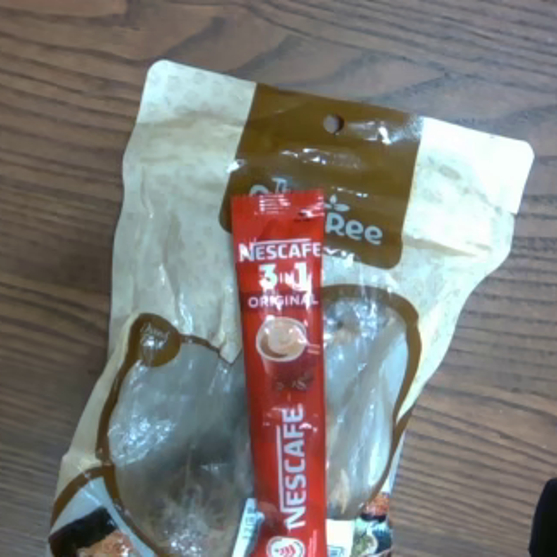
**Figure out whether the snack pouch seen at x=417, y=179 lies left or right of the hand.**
right

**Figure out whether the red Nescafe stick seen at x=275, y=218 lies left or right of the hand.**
right

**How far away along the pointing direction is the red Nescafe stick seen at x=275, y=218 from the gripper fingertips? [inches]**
4.9 inches

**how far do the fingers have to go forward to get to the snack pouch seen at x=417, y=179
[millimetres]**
148 millimetres

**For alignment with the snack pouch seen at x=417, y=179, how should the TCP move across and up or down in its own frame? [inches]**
right by 2.9 inches; up by 0.9 inches

